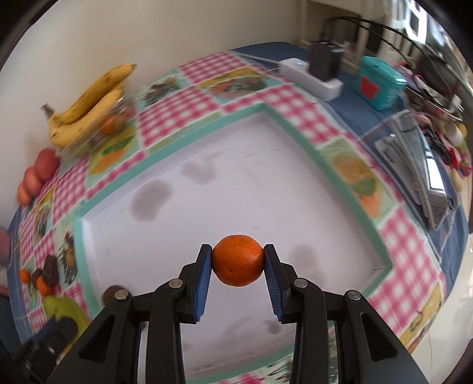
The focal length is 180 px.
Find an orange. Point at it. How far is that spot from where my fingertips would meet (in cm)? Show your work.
Where the fingertips would meet: at (237, 252), depth: about 12.9 cm
Orange: at (237, 256), depth: about 10.5 cm
Ahead = object depth - fingertip depth = 10.5 - 12.9 = -2.4 cm
Right of the fingertips: about 0.0 cm
Down from the fingertips: about -0.5 cm
Distance = sqrt(ahead^2 + right^2 + down^2) = sqrt((-2.4)^2 + 0.0^2 + (-0.5)^2) = 2.5 cm
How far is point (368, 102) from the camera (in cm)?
22.7
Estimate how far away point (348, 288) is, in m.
0.137
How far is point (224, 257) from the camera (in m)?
0.106
